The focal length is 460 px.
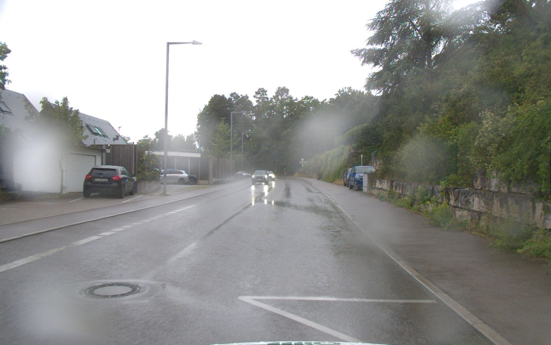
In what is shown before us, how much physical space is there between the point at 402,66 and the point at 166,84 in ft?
43.8

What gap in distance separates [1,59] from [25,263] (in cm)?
1716

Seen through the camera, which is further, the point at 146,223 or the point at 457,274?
the point at 146,223

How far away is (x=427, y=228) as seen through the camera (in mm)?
11906

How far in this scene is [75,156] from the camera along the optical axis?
23.5 meters

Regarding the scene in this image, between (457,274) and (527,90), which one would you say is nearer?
(457,274)

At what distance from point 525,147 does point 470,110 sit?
432 inches

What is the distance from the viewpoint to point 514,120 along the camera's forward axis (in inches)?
331

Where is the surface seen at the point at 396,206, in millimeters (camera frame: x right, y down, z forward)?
(4700, 1402, 18701)

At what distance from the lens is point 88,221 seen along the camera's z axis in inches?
508

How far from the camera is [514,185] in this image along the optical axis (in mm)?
8836

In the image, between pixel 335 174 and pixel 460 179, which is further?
pixel 335 174

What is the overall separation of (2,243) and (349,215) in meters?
10.6

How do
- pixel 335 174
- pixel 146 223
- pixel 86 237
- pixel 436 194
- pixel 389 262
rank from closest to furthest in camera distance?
pixel 389 262 → pixel 86 237 → pixel 146 223 → pixel 436 194 → pixel 335 174

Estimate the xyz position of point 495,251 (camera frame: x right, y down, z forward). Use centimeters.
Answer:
(389, 141, 834)

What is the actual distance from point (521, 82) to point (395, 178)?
7.78m

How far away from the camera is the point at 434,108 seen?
22464mm

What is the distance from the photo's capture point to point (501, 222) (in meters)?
8.56

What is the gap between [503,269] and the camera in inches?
280

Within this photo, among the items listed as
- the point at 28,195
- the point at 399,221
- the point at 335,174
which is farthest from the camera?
the point at 335,174

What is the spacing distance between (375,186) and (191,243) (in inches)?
720

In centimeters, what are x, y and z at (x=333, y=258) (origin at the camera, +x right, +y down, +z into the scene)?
(96, 152, 837)

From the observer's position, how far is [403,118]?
83.4ft
